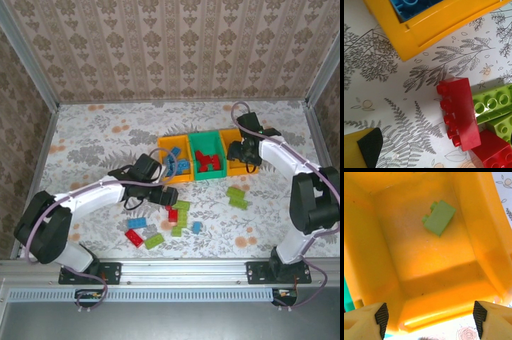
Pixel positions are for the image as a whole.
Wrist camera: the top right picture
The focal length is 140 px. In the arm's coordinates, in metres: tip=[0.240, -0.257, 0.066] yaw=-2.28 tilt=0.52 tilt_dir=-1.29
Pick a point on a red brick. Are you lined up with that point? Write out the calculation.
Red brick: at (460, 113)
Spot straight below the gripper: (431, 115)
Gap right in the picture ~ 0.019 m
Gap up in the picture ~ 0.007 m
Picture right, in the arm's axes = (cos(yaw), sin(yaw)) = (cos(-2.28), sin(-2.28)) = (-0.651, -0.759)
Picture up, in the arm's axes = (-sin(yaw), cos(yaw)) = (0.759, -0.651)
Move = gap right * picture right + gap up * picture up = 0.019 * (-0.651, -0.759) + 0.007 * (0.759, -0.651) = (-0.007, -0.019) m
New position = tip + move = (0.240, -0.257) + (-0.007, -0.019) = (0.233, -0.276) m
Length of the move = sqrt((-0.007)**2 + (-0.019)**2) = 0.02025 m
Lined up (within 0.02 m)? 0.02025 >= 0.02, so no
